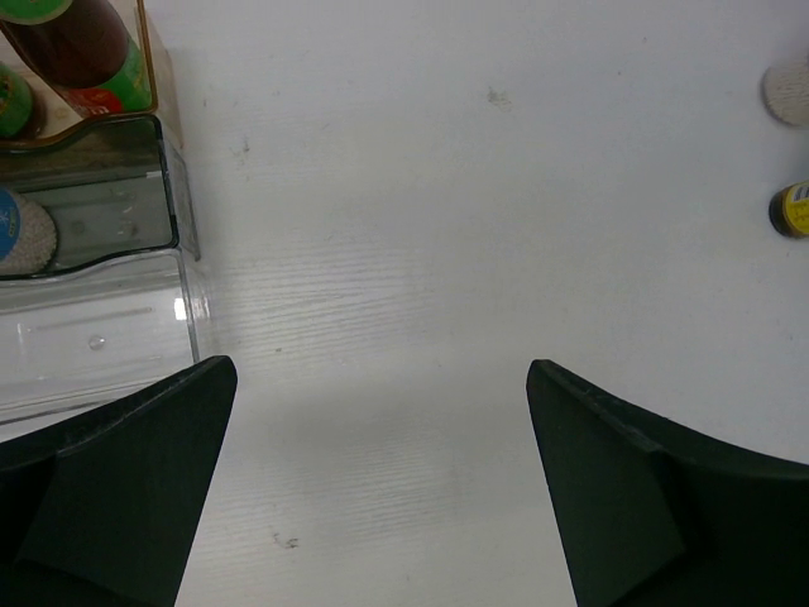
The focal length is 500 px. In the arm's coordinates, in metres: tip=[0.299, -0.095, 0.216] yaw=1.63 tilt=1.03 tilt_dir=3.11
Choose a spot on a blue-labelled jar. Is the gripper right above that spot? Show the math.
Blue-labelled jar: pixel (19, 234)
Spot straight below the gripper: (347, 375)
Gap right in the image ~ -0.198 m
Gap up in the image ~ 0.079 m
Image right, in the arm's axes = (cos(yaw), sin(yaw)) = (cos(1.63), sin(1.63)) = (-0.059, 0.998)
Image up, in the arm's axes = (-sin(yaw), cos(yaw)) = (-0.998, -0.059)
Move = gap right * image right + gap up * image up = -0.198 * (-0.059, 0.998) + 0.079 * (-0.998, -0.059) = (-0.067, -0.202) m
Target = tip + move = (0.299, -0.095) + (-0.067, -0.202) = (0.232, -0.297) m
Distance to move = sqrt((-0.067)**2 + (-0.202)**2) = 0.213 m
Lined up (within 0.02 m)? 0.213 >= 0.02, so no
